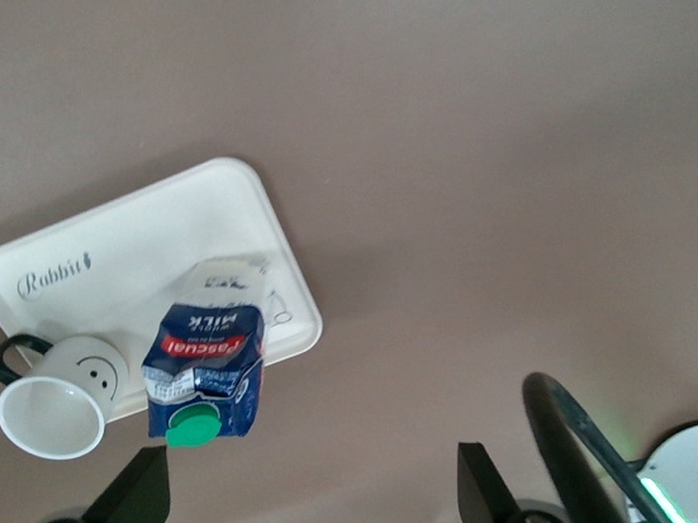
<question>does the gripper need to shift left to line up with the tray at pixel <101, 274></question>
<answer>yes</answer>
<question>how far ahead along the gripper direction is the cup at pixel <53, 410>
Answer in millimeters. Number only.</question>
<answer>320</answer>
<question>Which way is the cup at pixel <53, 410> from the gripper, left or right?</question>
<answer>left</answer>
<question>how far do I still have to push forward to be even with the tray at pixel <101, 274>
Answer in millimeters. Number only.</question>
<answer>331</answer>
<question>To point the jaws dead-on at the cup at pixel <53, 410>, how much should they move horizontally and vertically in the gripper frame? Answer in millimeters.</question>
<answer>left 281, then down 117</answer>
